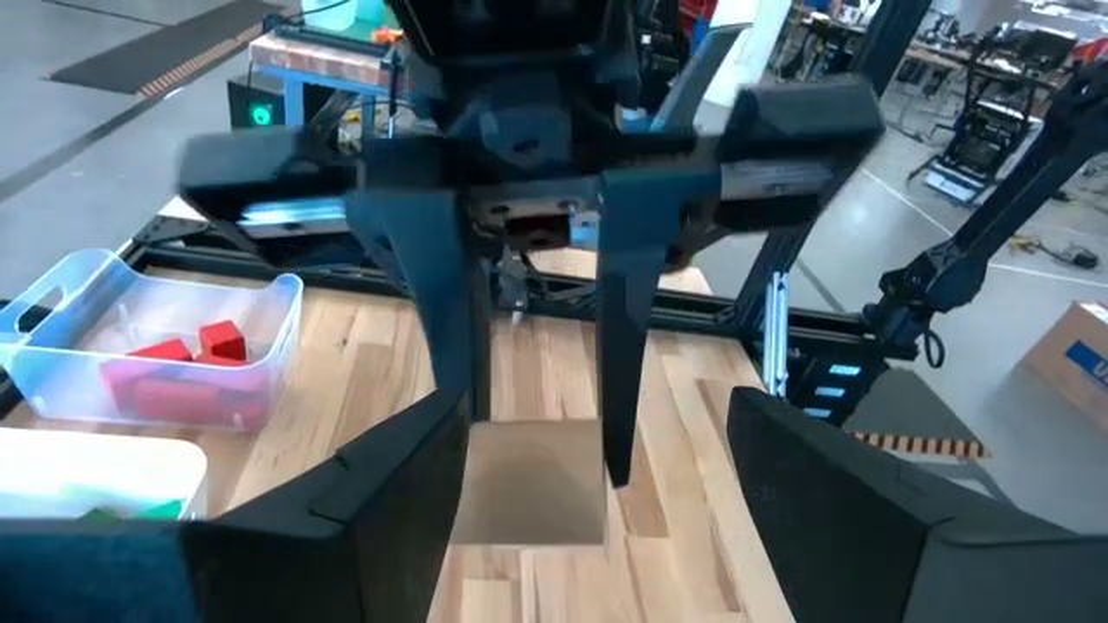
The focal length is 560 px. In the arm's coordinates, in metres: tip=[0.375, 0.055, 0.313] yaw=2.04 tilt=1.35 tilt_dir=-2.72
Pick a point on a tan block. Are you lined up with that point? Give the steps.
Tan block: pixel (527, 494)
Spot straight below the gripper: (589, 473)
Offset right in the image ≈ -0.013 m
Offset up in the image ≈ -0.005 m
Image right, in the arm's axes = (cos(yaw), sin(yaw)) = (cos(2.04), sin(2.04)) = (-0.452, 0.892)
Image up, in the arm's axes = (-sin(yaw), cos(yaw)) = (-0.892, -0.452)
Move = offset right · image right + offset up · image up = -0.013 · (-0.452, 0.892) + (-0.005) · (-0.892, -0.452) = (0.010, -0.009) m
New position = tip + move = (0.375, 0.055) + (0.010, -0.009) = (0.385, 0.046) m
Length of the move = √(0.010² + (-0.009)²) = 0.013 m
Lined up (within 0.02 m)? 0.013 < 0.02, so yes
